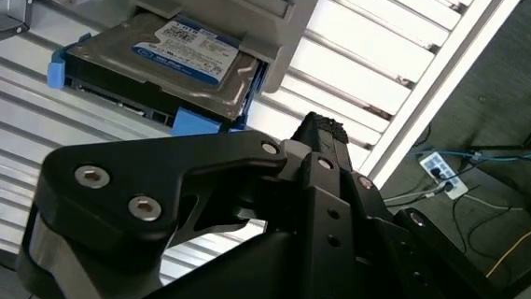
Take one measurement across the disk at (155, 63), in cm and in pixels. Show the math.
True size ≈ 10.1 cm
Opposite edges: (90, 38), (246, 98)
Size in pixels = sqrt((246 - 90)^2 + (98 - 38)^2) = 167 px
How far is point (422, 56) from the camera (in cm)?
35.2
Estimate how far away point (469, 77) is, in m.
1.20
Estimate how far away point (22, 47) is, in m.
0.36
